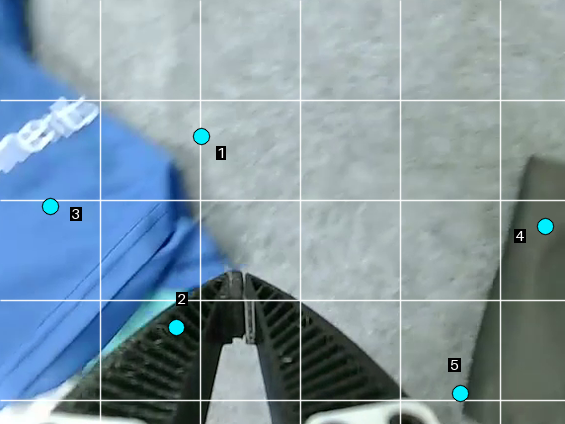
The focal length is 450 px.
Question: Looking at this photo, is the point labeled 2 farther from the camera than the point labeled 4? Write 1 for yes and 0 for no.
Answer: 0

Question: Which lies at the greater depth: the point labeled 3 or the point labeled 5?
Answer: the point labeled 5

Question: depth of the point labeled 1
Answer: 0.268 m

